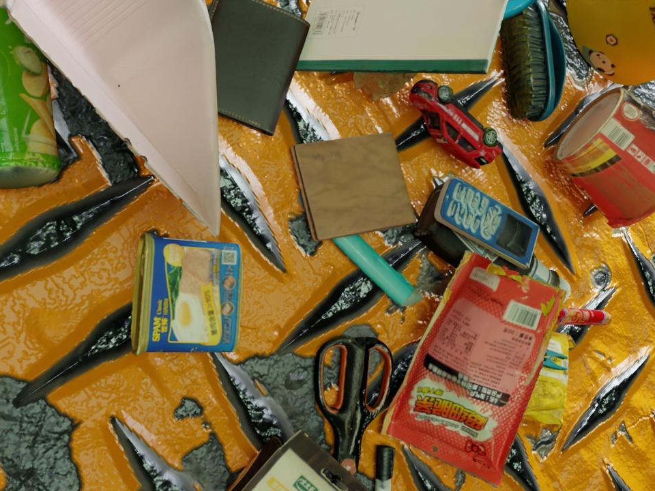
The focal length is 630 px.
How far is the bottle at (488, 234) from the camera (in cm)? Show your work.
Opposite edges: (424, 207), (570, 294)
True size ≈ 18.7 cm
Size in the image = √((570 - 424)² + (294 - 207)²) = 170 px
Distance from the camera = focal length × true size / size in the image = 630 × 18.7 / 170 = 69.3 cm
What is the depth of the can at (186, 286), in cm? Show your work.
Opposite edges: (186, 240), (186, 351)
True size ≈ 9.7 cm
Size in the image = 351 - 240 = 111 px
Distance from the camera = focal length × true size / size in the image = 630 × 9.7 / 111 = 55.1 cm
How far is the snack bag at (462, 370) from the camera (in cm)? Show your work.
Opposite edges: (516, 273), (438, 458)
True size ≈ 20.0 cm
Size in the image = √((516 - 438)² + (458 - 273)²) = 201 px
Distance from the camera = focal length × true size / size in the image = 630 × 20.0 / 201 = 62.7 cm
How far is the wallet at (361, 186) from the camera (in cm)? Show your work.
Opposite edges: (301, 195), (403, 174)
True size ≈ 10.5 cm
Size in the image = √((403 - 301)² + (195 - 174)²) = 104 px
Distance from the camera = focal length × true size / size in the image = 630 × 10.5 / 104 = 63.6 cm
